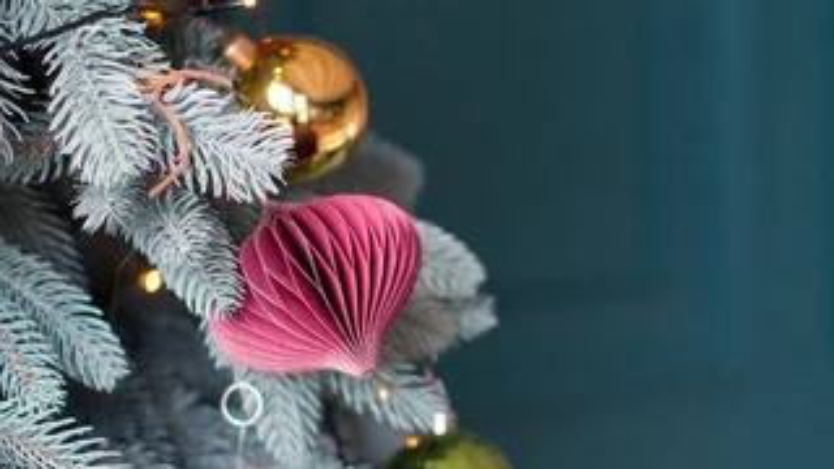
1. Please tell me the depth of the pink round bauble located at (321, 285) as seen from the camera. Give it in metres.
Roughly 1.08 metres
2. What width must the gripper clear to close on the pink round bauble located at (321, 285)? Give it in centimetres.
Roughly 10 centimetres
